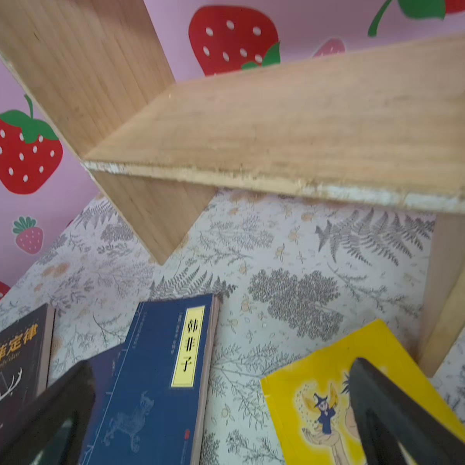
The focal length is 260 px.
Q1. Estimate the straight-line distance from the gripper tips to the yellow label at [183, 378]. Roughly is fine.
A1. 24 cm.

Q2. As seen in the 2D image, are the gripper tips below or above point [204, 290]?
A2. Below.

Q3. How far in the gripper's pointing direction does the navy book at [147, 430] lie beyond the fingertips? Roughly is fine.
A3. 10 cm.

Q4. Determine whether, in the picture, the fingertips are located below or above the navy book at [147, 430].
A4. Above.

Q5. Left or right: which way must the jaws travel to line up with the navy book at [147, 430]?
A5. Left.

